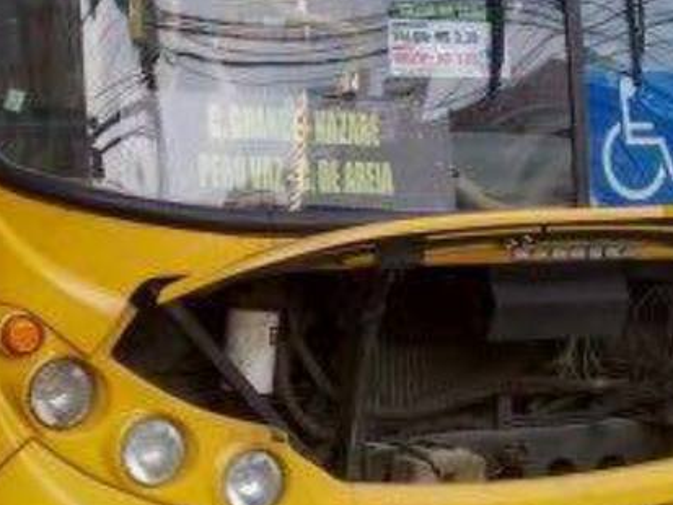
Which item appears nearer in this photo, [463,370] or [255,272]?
[255,272]

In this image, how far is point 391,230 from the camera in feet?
11.9

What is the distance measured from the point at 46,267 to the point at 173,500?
0.54 m

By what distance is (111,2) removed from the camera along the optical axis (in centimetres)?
392

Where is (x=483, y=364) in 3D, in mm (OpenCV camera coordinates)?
(339, 258, 4318)

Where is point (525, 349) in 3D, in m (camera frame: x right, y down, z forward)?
(0.44, 0.23, 4.35)

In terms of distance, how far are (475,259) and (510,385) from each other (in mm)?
498

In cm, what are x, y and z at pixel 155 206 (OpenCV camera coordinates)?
(-37, -10, 384)

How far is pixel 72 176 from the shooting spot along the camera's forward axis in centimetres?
386

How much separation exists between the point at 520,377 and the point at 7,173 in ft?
4.24

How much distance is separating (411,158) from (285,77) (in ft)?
1.06

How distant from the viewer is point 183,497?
384 centimetres

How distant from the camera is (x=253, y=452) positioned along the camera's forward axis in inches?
152

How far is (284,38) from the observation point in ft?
13.3

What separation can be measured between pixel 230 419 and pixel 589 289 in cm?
85

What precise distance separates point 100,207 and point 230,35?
49 centimetres

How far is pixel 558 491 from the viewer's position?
410 cm

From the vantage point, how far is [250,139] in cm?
395

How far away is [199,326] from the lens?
386 cm
